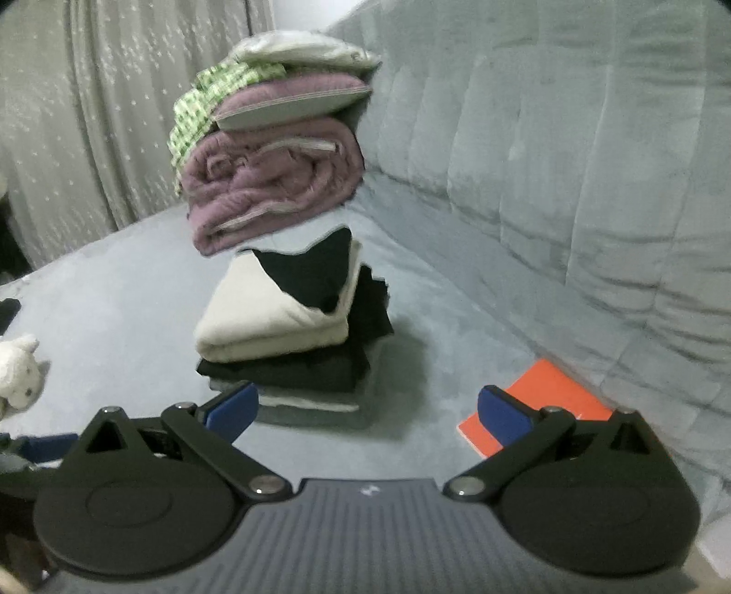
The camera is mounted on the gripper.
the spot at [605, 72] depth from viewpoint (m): 0.27
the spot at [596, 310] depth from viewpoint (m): 0.36
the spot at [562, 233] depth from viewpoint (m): 0.39
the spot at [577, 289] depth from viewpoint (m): 0.39
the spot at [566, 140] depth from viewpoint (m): 0.35
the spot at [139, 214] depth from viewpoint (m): 1.96
